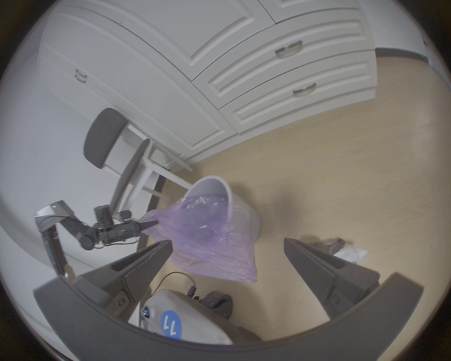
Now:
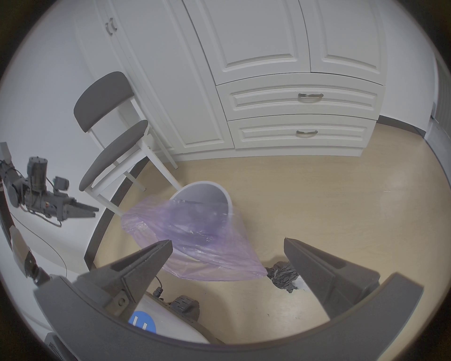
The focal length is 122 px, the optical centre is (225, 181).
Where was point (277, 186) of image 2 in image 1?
[292, 158]
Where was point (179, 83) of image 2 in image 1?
[159, 94]
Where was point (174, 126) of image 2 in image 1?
[174, 134]
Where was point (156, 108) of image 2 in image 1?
[152, 125]
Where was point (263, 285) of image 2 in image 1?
[294, 272]
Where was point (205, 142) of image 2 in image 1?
[207, 138]
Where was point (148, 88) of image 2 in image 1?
[137, 110]
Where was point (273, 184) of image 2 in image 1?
[286, 158]
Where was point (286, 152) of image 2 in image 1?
[292, 119]
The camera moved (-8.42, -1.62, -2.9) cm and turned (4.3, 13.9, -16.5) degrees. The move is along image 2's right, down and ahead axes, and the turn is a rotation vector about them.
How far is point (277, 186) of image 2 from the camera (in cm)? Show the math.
In image 1: (292, 158)
Lens distortion: too large to triangulate
Depth ~ 57.4 cm
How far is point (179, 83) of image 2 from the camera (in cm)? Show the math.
In image 1: (159, 94)
Lens distortion: too large to triangulate
Depth ~ 46.4 cm
